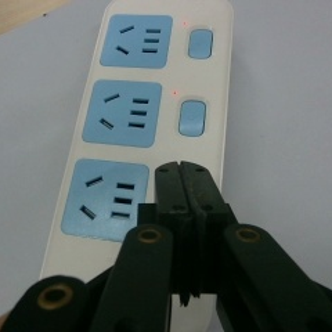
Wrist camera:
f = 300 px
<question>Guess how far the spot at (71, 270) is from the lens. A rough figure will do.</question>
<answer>120 mm.</answer>
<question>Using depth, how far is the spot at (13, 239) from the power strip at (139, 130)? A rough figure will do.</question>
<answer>90 mm.</answer>
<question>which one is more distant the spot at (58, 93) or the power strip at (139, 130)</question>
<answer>The spot at (58, 93).</answer>
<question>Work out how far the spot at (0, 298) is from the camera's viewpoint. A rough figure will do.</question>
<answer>146 mm.</answer>
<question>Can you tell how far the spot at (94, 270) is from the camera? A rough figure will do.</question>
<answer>119 mm.</answer>
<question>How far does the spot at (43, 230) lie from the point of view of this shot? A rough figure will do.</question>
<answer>156 mm.</answer>
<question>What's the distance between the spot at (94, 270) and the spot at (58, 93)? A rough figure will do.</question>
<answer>115 mm.</answer>
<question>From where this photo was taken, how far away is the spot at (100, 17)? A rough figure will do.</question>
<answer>201 mm.</answer>
